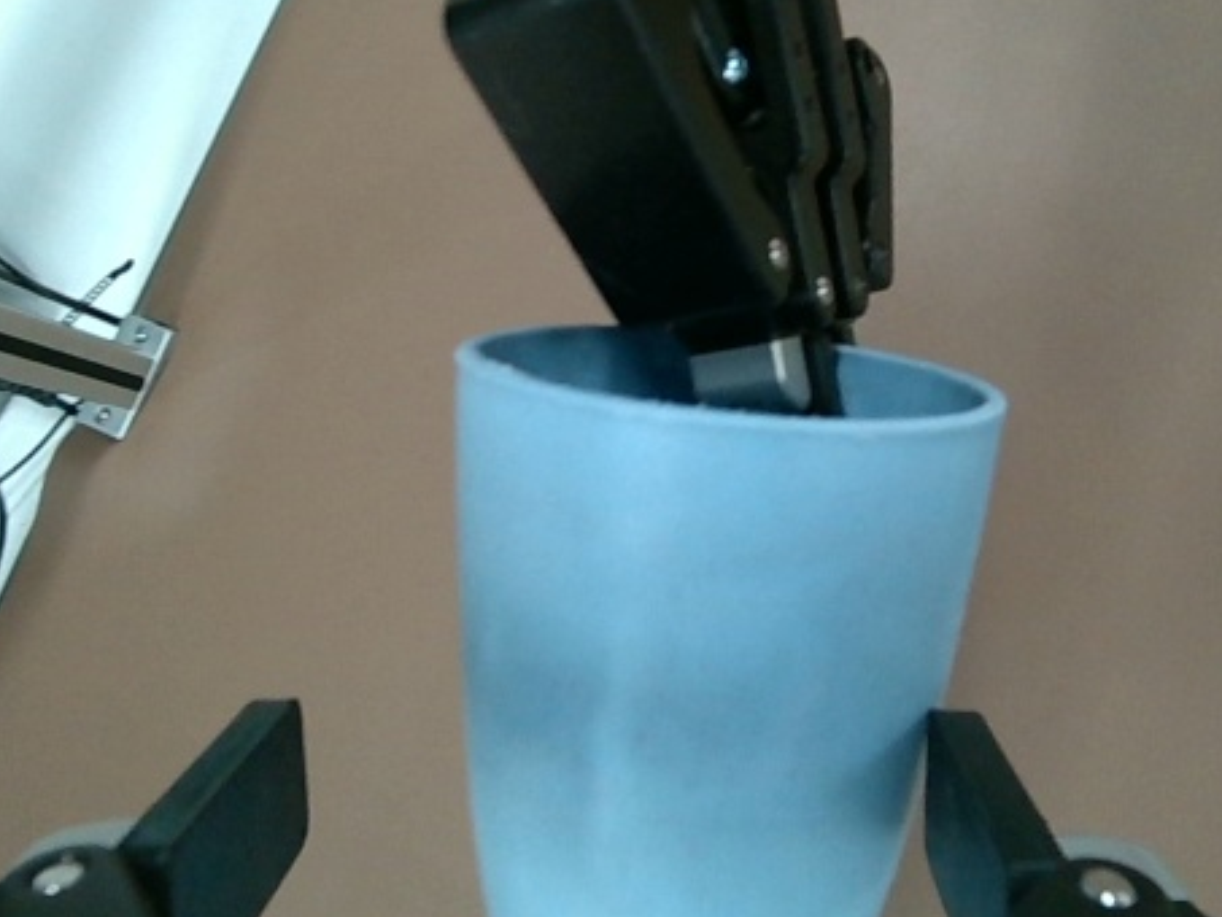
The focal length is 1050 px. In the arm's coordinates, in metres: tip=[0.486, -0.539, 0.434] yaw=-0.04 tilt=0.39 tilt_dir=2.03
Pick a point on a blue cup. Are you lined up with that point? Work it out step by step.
Blue cup: pixel (713, 686)
Where the gripper would land: (611, 768)
Offset right in the image ≈ 0.020 m
Offset up in the image ≈ 0.014 m
Image right, in the arm's axes = (cos(yaw), sin(yaw)) = (cos(-0.04), sin(-0.04)) = (0.999, -0.040)
Image up, in the arm's axes = (-sin(yaw), cos(yaw)) = (0.040, 0.999)
Move = offset right × image right + offset up × image up = 0.020 × (0.999, -0.040) + 0.014 × (0.040, 0.999) = (0.021, 0.013) m
Goal = tip + move = (0.486, -0.539) + (0.021, 0.013) = (0.507, -0.526) m
Distance to move = √(0.021² + 0.013²) = 0.025 m
Lined up (within 0.02 m)? 0.025 ≥ 0.02, so no
